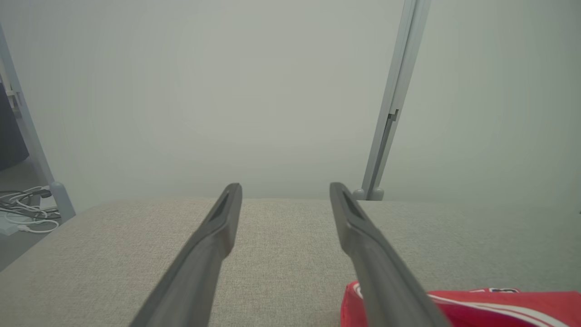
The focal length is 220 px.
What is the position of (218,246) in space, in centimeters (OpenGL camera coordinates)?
(-2.5, -2.6, -7.7)

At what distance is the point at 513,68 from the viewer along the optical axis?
617mm

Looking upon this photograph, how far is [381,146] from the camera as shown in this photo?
69.7cm

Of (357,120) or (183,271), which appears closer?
(183,271)

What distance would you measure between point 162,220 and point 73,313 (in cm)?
15.5

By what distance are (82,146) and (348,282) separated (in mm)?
775

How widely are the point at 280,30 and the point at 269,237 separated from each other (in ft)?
1.632

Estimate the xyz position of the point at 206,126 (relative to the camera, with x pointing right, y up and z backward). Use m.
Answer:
(-0.235, 0.129, -0.617)

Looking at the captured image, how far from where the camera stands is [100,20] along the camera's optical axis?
0.491 metres

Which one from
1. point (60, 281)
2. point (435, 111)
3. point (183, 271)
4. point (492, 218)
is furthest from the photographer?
point (435, 111)

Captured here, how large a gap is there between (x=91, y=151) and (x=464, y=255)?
35.08 inches

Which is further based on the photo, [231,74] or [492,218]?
[231,74]

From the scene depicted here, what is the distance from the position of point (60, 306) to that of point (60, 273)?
0.056m

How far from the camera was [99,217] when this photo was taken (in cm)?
34.3

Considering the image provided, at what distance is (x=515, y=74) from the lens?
623 millimetres

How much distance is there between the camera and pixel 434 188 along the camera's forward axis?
2.532 ft

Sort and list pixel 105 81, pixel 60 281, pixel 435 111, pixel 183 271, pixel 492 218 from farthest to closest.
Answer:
pixel 435 111 → pixel 105 81 → pixel 492 218 → pixel 60 281 → pixel 183 271

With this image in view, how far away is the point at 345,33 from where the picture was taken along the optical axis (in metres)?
0.553

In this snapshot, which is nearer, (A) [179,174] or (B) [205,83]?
(B) [205,83]

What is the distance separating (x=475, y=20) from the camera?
561 mm

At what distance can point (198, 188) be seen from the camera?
69.2 cm

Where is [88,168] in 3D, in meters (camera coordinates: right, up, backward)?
(-0.599, 0.012, -0.633)

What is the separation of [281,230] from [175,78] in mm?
491
